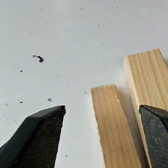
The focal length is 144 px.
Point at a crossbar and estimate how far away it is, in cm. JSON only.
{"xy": [117, 137], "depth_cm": 11.1}
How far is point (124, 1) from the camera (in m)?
0.232
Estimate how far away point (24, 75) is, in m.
0.147
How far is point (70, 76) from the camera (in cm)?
14.7
